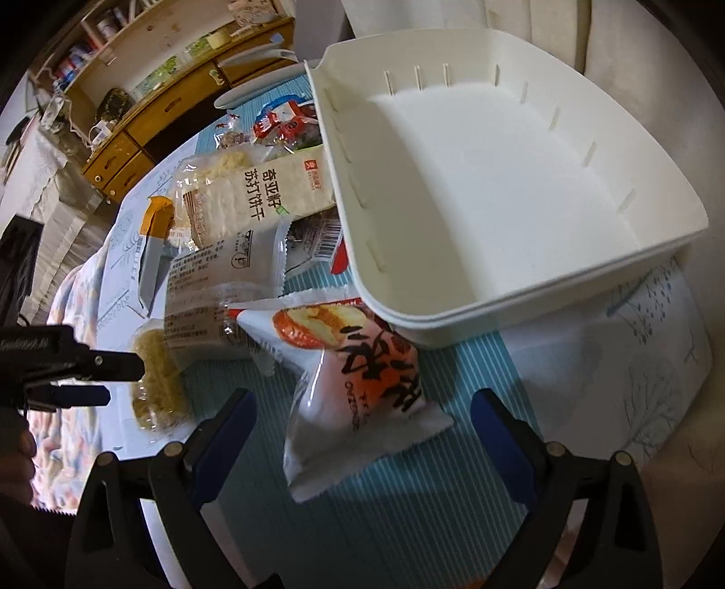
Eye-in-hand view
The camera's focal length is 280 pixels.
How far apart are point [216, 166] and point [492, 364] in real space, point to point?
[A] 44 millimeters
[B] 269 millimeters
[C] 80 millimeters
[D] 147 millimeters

B

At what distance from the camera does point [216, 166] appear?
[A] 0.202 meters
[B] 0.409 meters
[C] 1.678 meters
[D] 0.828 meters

A

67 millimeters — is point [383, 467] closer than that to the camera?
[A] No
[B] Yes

A

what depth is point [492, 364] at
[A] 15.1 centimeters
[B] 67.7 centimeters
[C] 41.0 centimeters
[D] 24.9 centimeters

A

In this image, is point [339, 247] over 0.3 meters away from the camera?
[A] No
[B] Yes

A

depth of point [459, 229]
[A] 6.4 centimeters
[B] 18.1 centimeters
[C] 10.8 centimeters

B

